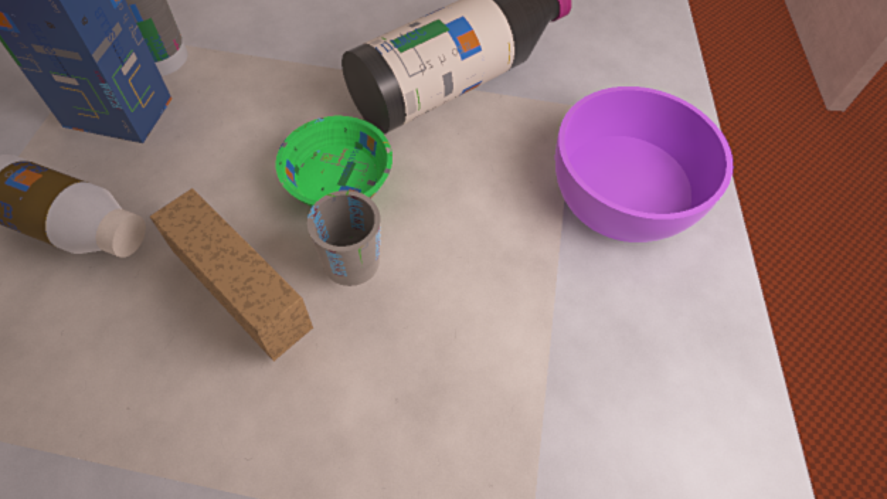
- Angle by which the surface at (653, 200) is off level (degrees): 0°
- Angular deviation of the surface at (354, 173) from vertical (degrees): 90°
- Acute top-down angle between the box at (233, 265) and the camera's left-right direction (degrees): 44°
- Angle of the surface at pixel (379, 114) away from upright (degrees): 0°
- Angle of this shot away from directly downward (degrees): 31°
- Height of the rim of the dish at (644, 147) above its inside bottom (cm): 4.2 cm
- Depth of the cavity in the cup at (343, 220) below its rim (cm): 4.6 cm
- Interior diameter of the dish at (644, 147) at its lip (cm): 11.2 cm
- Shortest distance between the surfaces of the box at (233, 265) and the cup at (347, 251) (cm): 2.9 cm
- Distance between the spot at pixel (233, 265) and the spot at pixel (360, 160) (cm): 14.1 cm
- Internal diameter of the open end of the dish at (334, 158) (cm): 7.8 cm
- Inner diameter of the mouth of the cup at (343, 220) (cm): 3.9 cm
